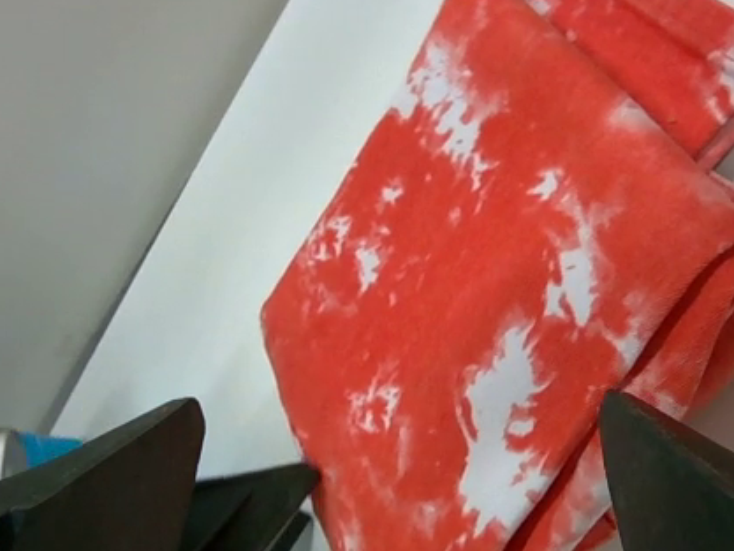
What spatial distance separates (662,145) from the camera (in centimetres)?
22.5

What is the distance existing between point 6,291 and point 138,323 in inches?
6.06

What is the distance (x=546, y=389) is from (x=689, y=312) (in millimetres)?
59

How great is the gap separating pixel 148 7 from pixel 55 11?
0.222 ft

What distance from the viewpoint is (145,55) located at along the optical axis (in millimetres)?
604

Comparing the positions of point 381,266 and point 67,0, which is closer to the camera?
point 381,266

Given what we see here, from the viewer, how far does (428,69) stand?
1.083 feet

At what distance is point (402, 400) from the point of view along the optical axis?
304mm

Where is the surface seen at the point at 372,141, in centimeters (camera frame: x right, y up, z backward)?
(0.3, 6.8, -36.1)

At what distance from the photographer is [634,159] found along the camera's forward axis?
0.23 m

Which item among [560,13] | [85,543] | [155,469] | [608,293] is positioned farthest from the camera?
[560,13]

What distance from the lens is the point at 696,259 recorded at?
0.666 feet

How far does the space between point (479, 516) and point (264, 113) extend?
0.40m

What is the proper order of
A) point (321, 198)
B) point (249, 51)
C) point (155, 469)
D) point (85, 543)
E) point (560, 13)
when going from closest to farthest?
point (85, 543) < point (155, 469) < point (560, 13) < point (321, 198) < point (249, 51)

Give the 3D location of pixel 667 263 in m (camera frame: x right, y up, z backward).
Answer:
(0.094, 0.004, -0.211)

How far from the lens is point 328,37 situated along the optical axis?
1.671 ft

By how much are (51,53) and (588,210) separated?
0.49 metres

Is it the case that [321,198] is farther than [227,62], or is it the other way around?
[227,62]

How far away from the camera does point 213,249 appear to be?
59.1 cm

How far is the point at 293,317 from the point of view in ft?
1.30

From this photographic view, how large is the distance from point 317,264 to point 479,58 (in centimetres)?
14.2

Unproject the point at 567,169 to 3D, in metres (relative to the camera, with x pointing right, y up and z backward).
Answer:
(0.074, 0.039, -0.254)

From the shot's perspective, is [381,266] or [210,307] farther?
[210,307]
